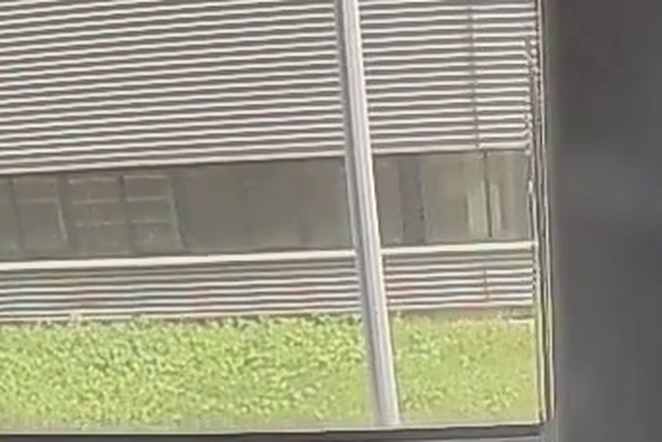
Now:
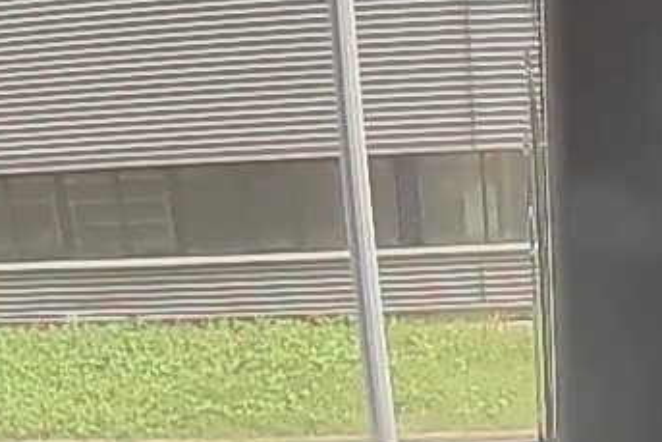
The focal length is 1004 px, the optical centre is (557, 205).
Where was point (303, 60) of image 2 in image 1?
[304, 59]
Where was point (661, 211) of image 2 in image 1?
[650, 179]
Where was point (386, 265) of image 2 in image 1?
[390, 263]
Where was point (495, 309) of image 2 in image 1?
[498, 308]
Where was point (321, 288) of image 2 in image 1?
[325, 288]
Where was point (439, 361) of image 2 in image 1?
[443, 360]
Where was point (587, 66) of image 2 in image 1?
[583, 54]
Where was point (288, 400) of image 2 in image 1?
[296, 384]
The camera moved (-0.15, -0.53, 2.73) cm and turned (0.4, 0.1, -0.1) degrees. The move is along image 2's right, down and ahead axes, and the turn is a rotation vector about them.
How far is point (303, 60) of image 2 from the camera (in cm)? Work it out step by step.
Same point in image 1: (304, 59)
Lens distortion: small
With the camera's turn undone = (304, 59) rotated by (-0.4, -0.1, 0.1) degrees = (303, 66)
Disparity in y = 66 - 60 = 6 px, too small to triangulate
Depth by eye ≈ 98.3 cm
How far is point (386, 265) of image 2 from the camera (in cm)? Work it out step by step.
Same point in image 1: (390, 263)
Lens distortion: small
With the camera's turn undone = (390, 263) rotated by (-0.4, -0.1, 0.1) degrees = (388, 270)
Disparity in y = 270 - 265 = 5 px, too small to triangulate
Depth by eye ≈ 105.5 cm
